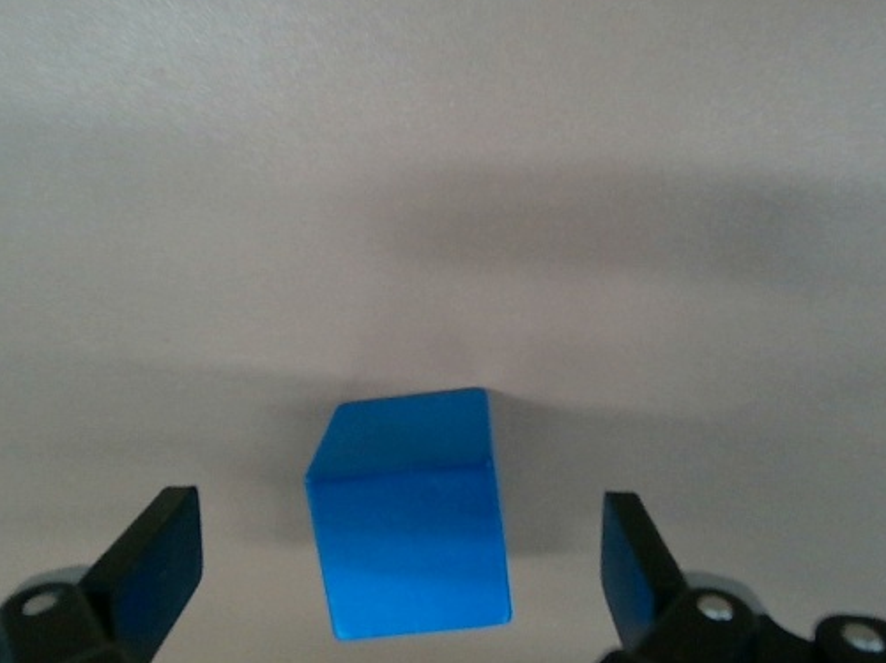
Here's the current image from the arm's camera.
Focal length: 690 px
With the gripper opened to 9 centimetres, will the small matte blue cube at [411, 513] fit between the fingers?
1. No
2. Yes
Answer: 2
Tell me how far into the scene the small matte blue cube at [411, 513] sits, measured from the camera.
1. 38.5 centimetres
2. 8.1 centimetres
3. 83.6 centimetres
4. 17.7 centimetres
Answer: 4
